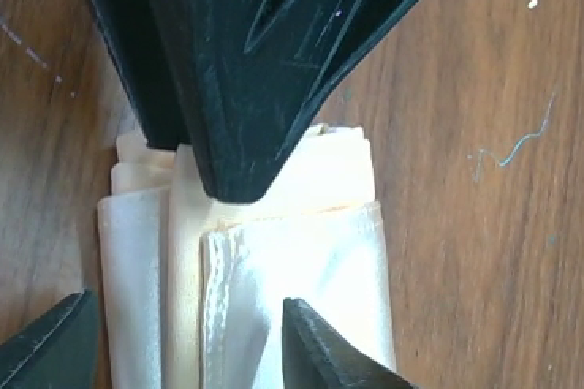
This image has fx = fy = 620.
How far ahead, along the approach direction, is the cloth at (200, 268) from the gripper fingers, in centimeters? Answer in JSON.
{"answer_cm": 0.7}

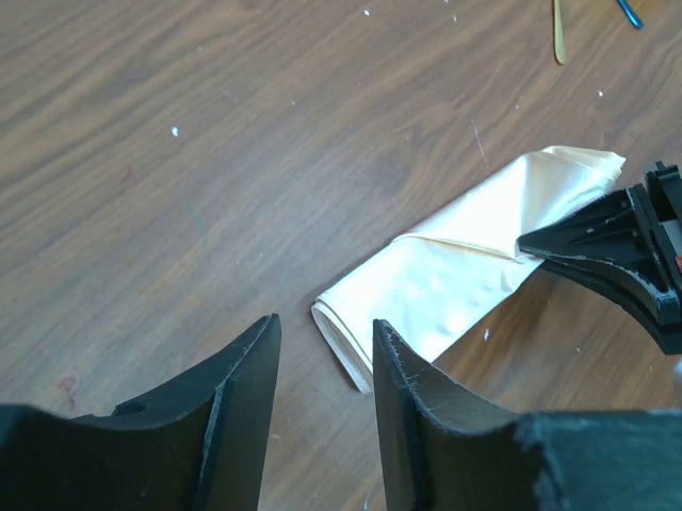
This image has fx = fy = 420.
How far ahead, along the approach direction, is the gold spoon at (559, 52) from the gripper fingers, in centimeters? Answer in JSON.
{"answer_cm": 33.4}

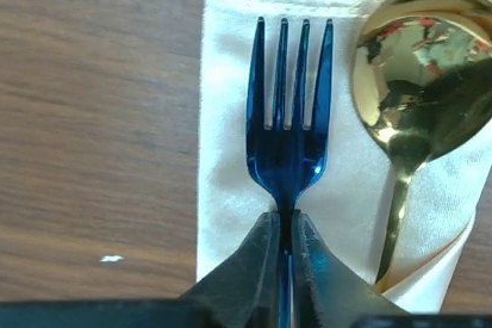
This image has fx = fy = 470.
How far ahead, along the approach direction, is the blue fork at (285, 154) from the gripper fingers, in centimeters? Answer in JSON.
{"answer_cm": 0.6}

